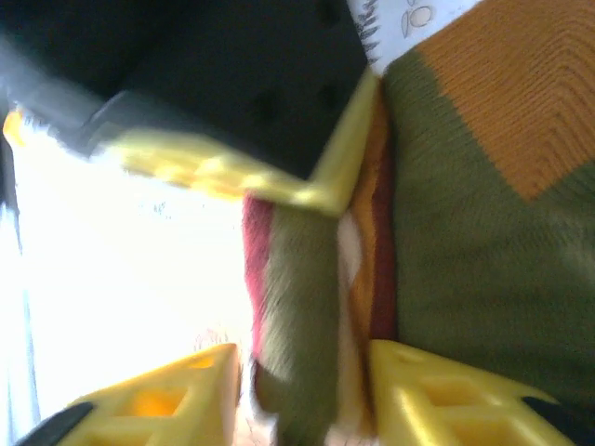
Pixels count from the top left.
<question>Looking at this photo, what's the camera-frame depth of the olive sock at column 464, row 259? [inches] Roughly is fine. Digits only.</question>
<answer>4</answer>
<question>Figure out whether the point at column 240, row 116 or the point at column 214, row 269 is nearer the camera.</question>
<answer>point at column 240, row 116</answer>
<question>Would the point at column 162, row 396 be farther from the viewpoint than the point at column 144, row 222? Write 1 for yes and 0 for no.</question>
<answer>0</answer>
